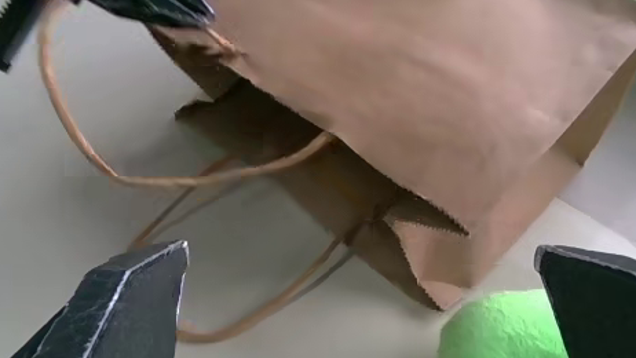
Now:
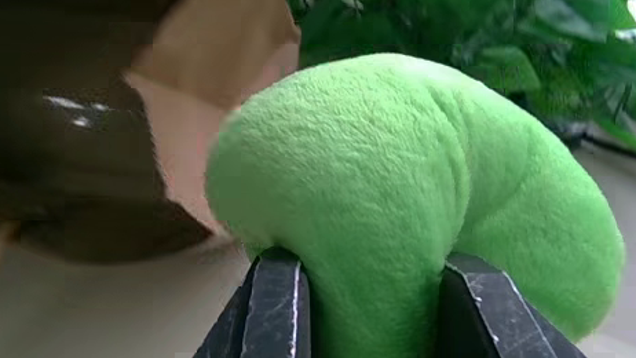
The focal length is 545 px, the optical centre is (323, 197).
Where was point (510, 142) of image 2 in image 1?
moved
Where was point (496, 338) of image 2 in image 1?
on the gripper
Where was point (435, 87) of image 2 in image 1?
moved
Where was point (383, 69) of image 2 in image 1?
moved
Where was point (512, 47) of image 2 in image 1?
out of view
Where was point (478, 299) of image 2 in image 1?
on the gripper
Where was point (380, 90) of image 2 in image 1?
moved
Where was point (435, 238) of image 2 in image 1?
moved
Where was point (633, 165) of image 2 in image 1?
out of view
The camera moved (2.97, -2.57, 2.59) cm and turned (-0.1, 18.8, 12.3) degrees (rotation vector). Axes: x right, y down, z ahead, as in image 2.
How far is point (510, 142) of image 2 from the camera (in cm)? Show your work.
Match in image 1: it moved, so can't triangulate
Depth by eye ≈ 10.4 cm
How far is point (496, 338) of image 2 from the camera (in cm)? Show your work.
Match in image 1: it moves with the camera, so can't triangulate
Depth by eye ≈ 6.6 cm
